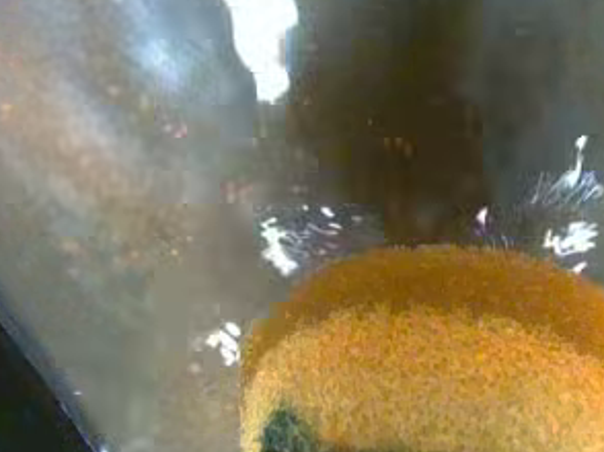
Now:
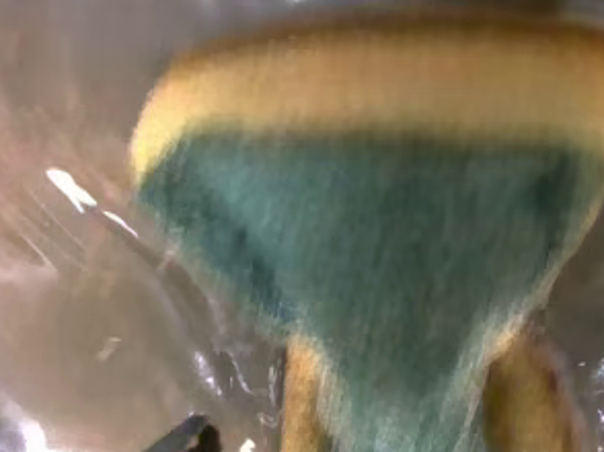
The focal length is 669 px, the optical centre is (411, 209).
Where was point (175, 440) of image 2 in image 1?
on the gripper
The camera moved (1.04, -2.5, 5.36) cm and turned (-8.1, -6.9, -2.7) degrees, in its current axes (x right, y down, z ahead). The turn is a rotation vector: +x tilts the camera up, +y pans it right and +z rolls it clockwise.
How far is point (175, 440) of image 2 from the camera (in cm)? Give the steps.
Same point in image 1: it moves with the camera, so can't triangulate
Estimated depth ≈ 8.3 cm
